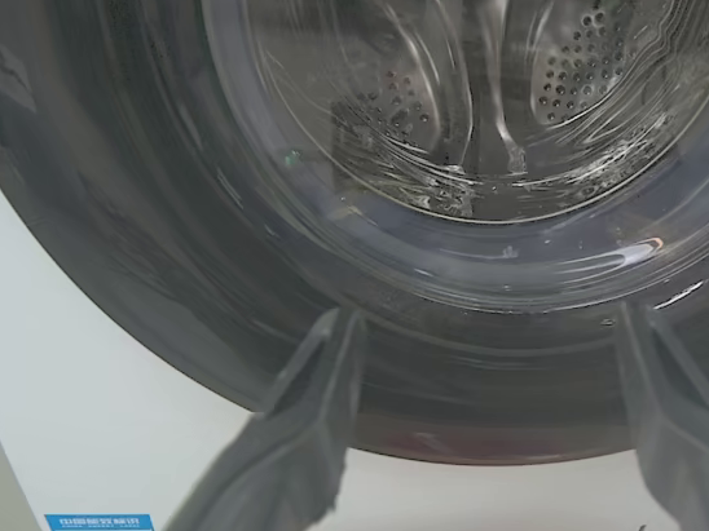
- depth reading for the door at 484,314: 36.0 centimetres
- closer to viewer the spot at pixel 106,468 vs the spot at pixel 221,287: The spot at pixel 221,287
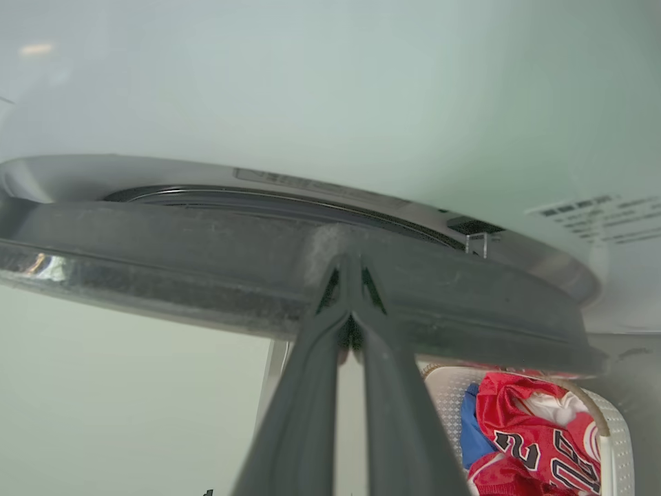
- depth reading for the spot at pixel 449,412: 59.3 centimetres
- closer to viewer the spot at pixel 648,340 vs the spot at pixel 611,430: The spot at pixel 611,430
